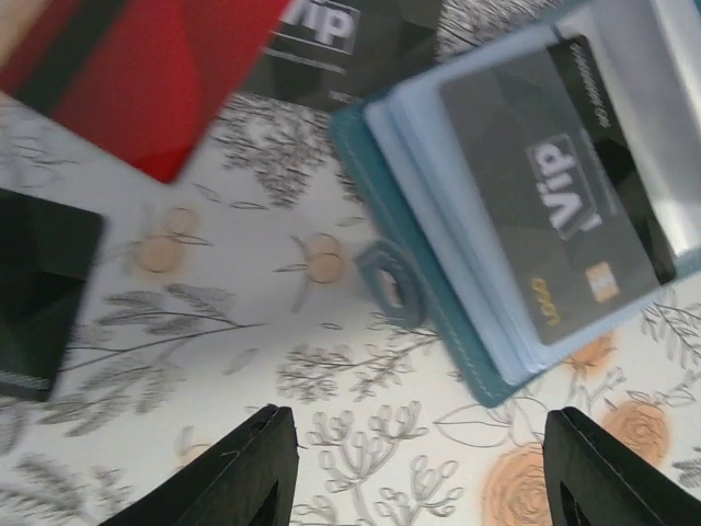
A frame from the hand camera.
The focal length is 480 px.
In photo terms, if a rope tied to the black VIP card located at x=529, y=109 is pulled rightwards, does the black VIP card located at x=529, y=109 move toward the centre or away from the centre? away from the centre
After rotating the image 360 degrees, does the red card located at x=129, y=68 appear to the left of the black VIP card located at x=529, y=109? yes
